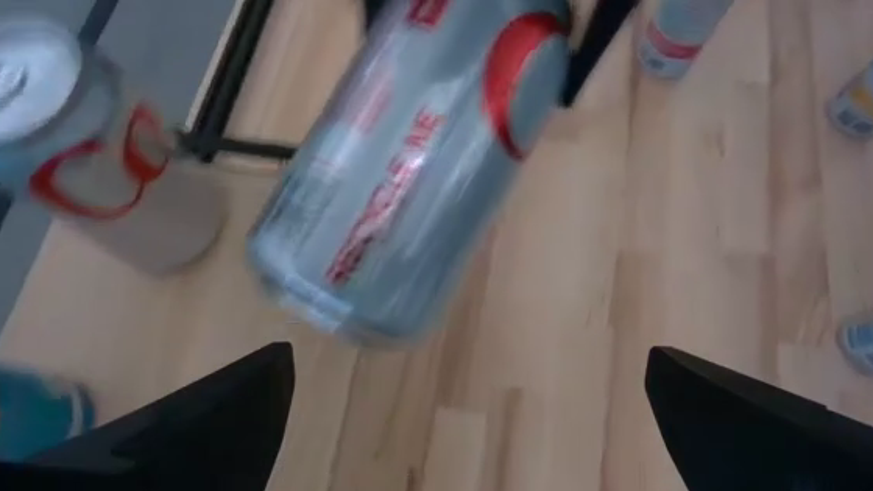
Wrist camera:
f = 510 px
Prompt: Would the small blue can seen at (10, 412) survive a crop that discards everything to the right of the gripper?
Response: yes

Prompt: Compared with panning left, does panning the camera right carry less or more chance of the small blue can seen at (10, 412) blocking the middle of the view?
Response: less

